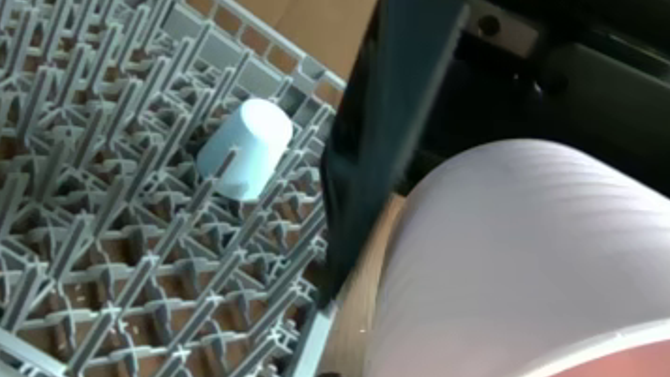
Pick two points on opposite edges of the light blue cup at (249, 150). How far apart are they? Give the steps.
Real size ≈ 6.5 cm
Opposite edges: (222, 127), (273, 171)
Apparent size = sqrt((273 - 222)^2 + (171 - 127)^2) = 67 px
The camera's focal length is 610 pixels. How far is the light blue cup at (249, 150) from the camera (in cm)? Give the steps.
Depth = focal length * real size / apparent size = 610 * 6.5 / 67 = 59.2 cm
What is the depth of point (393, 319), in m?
0.09
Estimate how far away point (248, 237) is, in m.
0.59
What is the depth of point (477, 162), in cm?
12.5
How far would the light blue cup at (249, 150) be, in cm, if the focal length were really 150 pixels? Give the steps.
Depth = focal length * real size / apparent size = 150 * 6.5 / 67 = 14.6 cm
